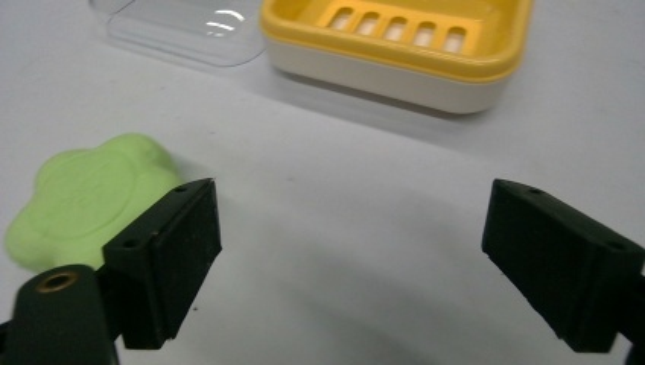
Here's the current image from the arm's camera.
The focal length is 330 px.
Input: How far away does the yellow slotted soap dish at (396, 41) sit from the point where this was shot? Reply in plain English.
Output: The distance between the lens and the yellow slotted soap dish at (396, 41) is 14.8 cm.
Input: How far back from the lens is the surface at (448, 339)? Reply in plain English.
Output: Along the camera's viewing axis, the surface at (448, 339) is 11.7 cm out.
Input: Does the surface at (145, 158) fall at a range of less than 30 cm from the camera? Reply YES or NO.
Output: YES.
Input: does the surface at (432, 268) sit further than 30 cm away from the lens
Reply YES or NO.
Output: NO.
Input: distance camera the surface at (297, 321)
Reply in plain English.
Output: From where the picture was taken, the surface at (297, 321) is about 12.4 cm away.
